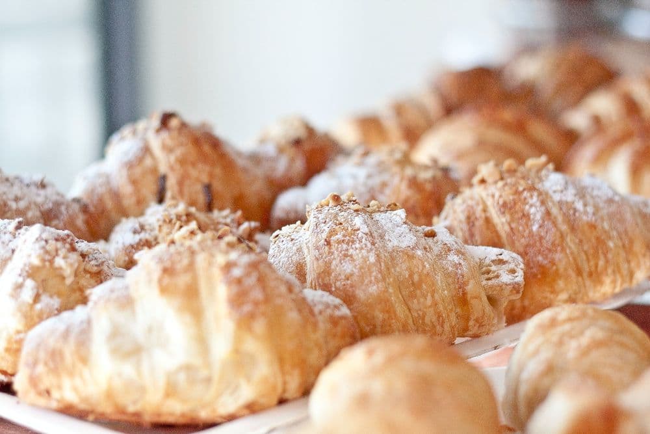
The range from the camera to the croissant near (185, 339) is 17.2 inches.
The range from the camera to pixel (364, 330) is 19.7 inches.
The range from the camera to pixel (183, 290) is 17.4 inches.
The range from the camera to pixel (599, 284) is 24.0 inches.
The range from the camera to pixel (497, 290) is 21.6 inches.
